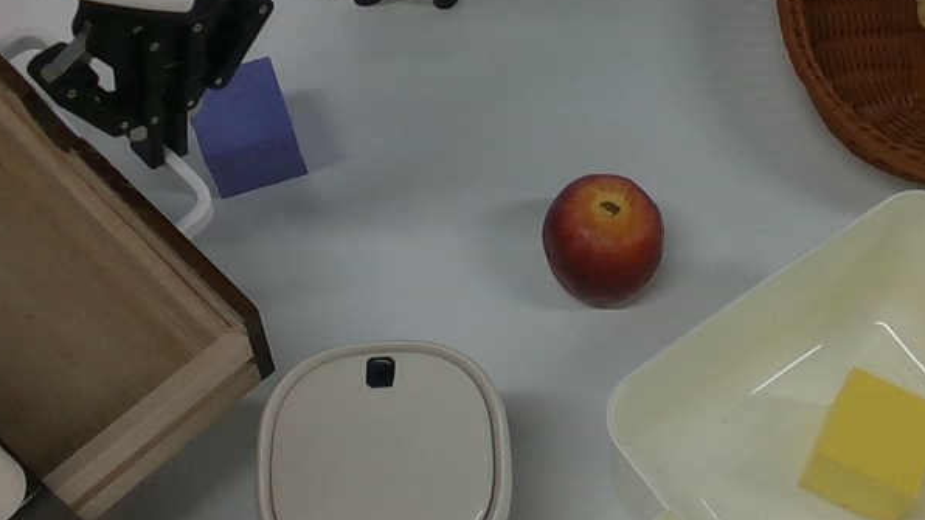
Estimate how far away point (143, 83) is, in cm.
69.6
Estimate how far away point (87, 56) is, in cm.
67.0
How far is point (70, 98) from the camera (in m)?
0.669
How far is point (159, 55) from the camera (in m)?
0.684
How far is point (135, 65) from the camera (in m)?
0.690
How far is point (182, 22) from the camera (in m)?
0.652
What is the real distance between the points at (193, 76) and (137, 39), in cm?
4.7
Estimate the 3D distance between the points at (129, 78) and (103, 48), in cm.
4.4
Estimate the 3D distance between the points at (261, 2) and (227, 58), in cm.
3.6
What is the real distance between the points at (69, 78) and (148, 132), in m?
0.079
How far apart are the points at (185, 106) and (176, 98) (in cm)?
0.6
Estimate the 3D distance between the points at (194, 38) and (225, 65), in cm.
4.7
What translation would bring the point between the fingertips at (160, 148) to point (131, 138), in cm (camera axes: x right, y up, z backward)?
-0.9, 0.3, 2.5
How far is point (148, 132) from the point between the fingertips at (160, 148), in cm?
3.0
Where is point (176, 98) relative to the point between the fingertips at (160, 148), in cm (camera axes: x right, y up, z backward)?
1.7, 2.4, 3.2
